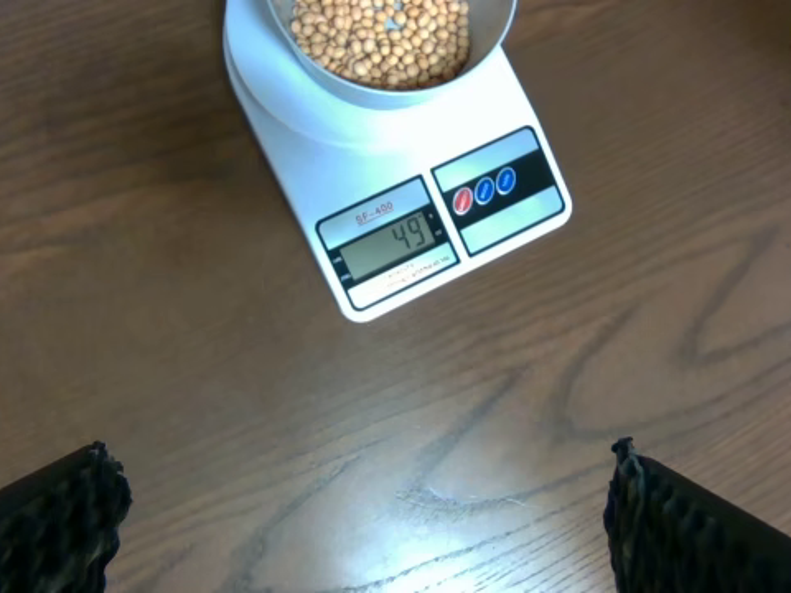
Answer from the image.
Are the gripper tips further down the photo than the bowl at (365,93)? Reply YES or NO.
YES
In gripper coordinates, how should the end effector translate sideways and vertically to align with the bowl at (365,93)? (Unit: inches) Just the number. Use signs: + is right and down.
[-0.1, -1.9]
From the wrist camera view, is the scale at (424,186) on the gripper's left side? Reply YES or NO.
NO
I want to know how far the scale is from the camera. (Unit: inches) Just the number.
12.0
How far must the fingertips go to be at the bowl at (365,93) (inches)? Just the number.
7.7
